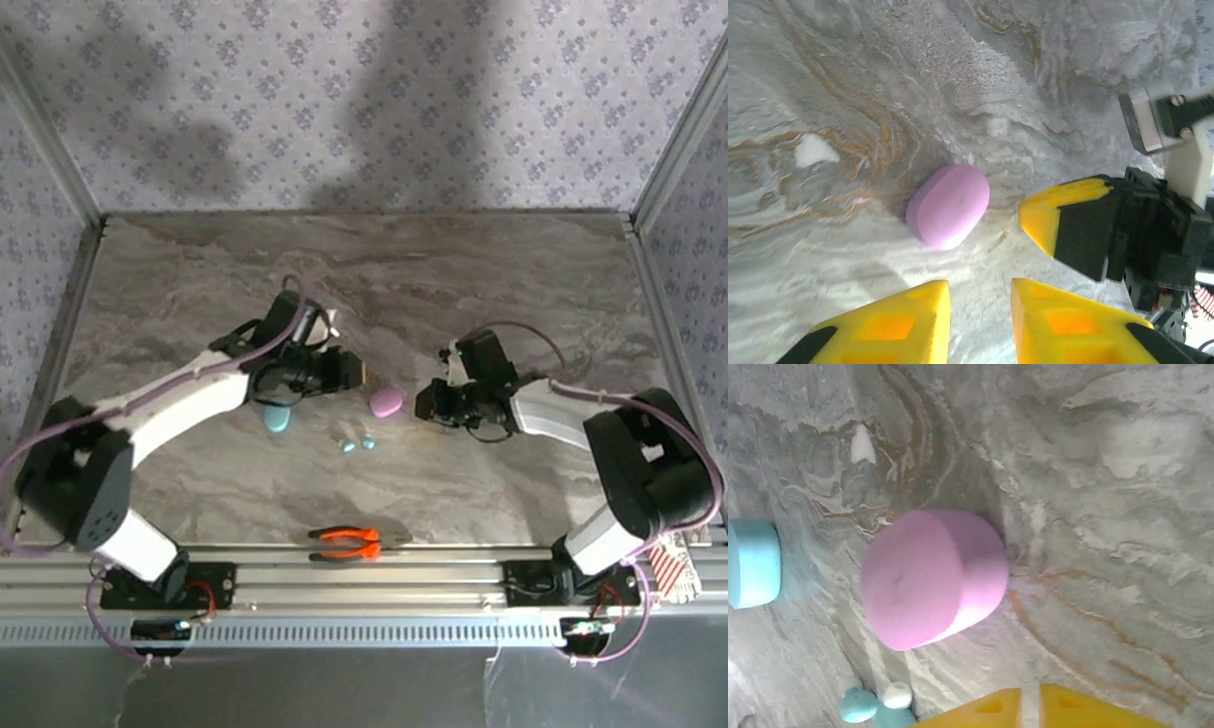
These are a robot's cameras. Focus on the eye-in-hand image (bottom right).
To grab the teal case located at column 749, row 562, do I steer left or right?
left
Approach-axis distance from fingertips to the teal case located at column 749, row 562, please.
13.7cm
